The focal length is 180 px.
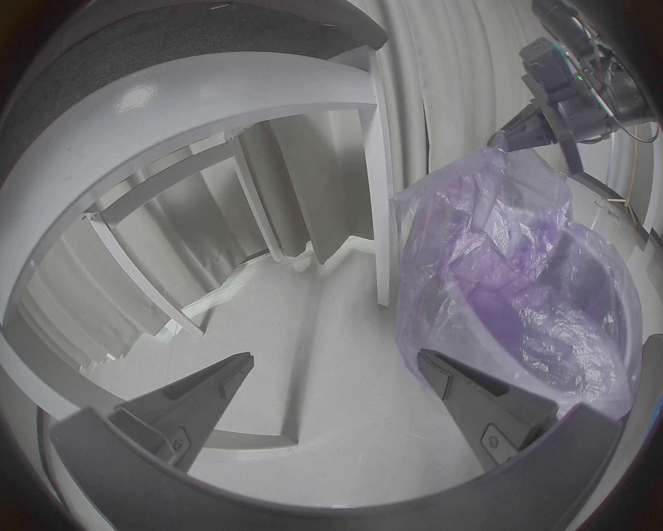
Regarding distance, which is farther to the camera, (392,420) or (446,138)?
(446,138)

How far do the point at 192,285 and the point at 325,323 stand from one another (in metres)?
0.419

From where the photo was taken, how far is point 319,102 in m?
0.094

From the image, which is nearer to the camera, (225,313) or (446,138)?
(446,138)

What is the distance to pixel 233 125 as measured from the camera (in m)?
0.068

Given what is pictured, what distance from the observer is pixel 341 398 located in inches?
10.24

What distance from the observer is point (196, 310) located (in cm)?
48.9

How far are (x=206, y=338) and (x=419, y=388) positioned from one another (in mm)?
506

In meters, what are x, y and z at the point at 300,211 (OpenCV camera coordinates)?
(-0.084, -0.154, 0.481)

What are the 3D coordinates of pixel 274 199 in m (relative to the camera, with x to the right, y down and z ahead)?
(-0.147, -0.175, 0.438)

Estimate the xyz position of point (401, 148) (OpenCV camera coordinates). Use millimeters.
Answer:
(178, -296, 382)

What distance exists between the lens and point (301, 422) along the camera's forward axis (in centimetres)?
23.8

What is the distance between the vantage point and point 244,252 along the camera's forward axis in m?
0.577

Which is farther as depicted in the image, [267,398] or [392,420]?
[267,398]

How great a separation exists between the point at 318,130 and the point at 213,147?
0.236 meters

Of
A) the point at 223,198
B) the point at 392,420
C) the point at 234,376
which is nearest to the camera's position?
the point at 234,376

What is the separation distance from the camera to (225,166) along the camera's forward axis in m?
0.402

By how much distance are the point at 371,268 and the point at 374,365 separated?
0.837 ft

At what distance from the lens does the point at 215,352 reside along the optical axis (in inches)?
14.52

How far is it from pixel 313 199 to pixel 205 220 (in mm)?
317

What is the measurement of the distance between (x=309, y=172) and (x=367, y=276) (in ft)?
0.943

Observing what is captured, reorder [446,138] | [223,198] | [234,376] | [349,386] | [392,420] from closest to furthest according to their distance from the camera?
[234,376] < [392,420] < [349,386] < [446,138] < [223,198]

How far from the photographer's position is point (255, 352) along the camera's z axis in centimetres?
35.6
